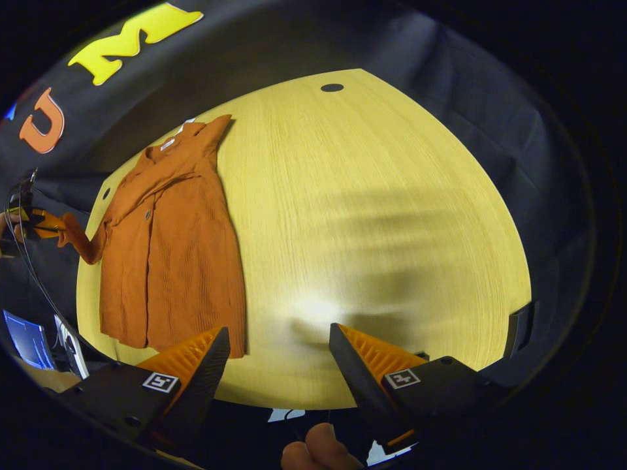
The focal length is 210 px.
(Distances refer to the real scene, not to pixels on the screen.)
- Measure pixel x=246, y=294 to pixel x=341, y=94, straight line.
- 48.1 cm
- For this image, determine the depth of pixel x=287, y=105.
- 38.6 cm
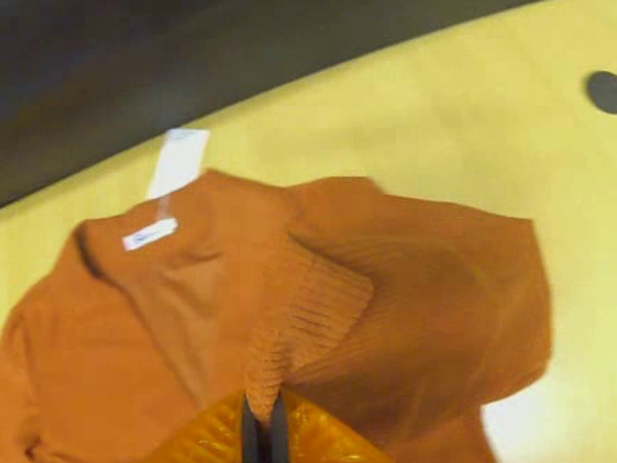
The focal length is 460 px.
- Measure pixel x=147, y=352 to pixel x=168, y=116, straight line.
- 26.4 cm
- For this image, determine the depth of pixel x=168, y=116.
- 42.7 cm
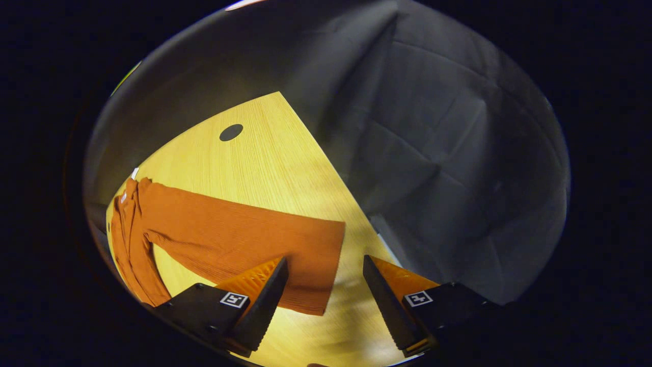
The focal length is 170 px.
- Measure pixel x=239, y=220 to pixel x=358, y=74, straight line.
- 52.8 cm
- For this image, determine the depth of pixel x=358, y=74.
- 38.3 cm
